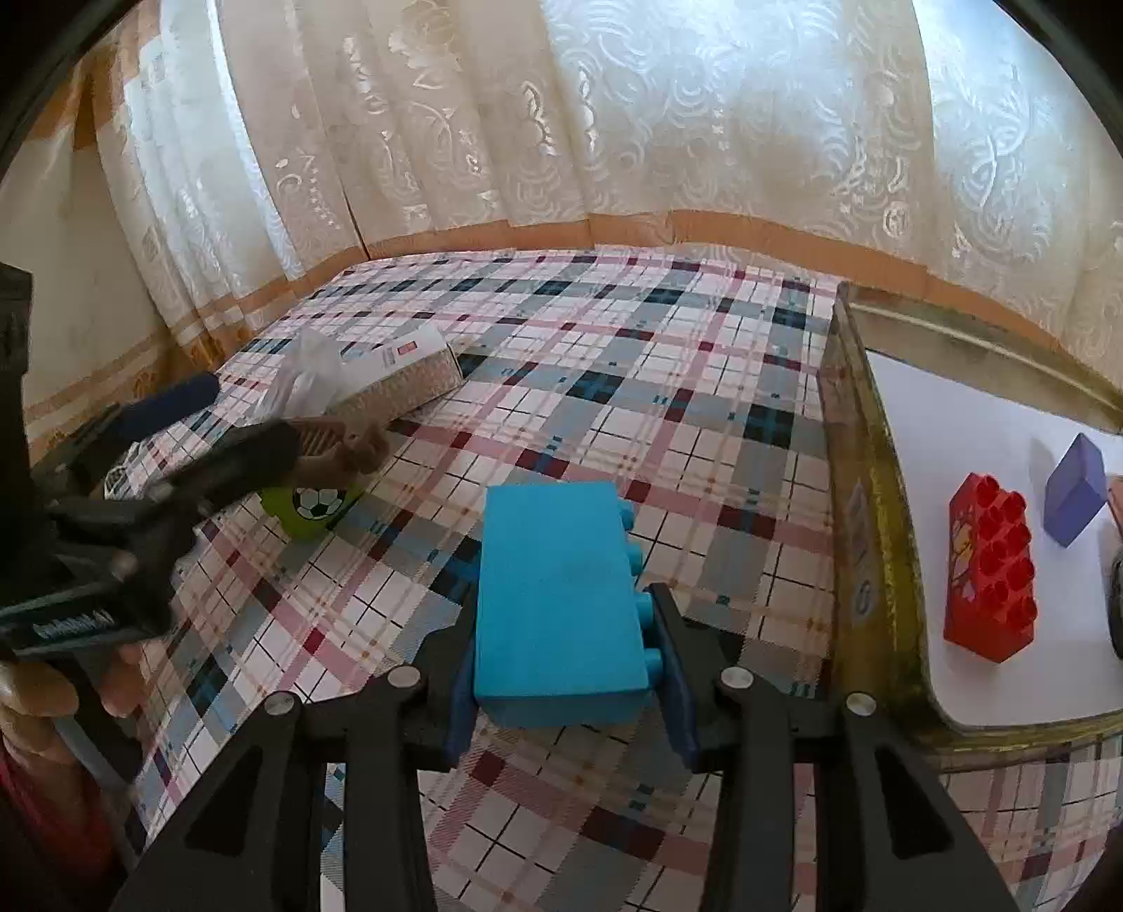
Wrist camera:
The real-world width of the blue block at pixel 559,606 is close to 4 centimetres.
